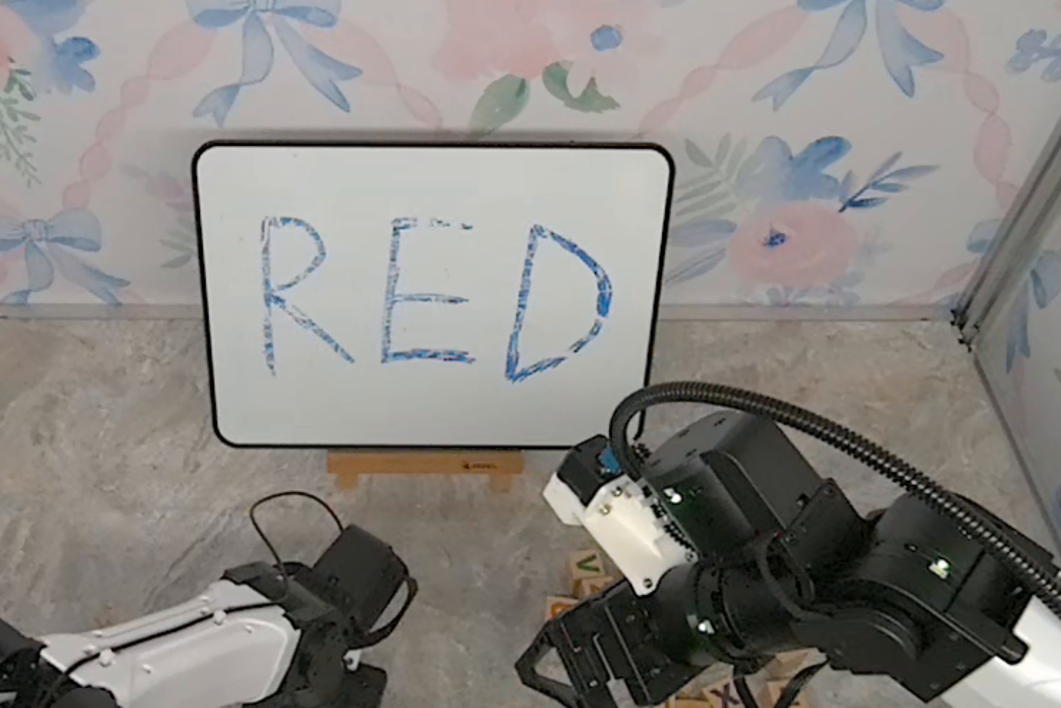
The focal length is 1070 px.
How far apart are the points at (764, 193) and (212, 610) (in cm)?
81.8
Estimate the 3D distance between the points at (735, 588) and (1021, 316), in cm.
84.9
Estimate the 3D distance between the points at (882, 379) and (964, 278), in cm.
18.2
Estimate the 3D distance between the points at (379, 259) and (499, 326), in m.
0.130
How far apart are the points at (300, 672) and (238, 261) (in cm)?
42.5
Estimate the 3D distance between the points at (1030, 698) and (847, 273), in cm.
88.6
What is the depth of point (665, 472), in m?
0.526
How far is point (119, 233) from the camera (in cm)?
118.1
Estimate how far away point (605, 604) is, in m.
0.592
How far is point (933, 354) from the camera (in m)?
1.210
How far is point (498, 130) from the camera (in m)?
1.089
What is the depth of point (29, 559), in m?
1.031
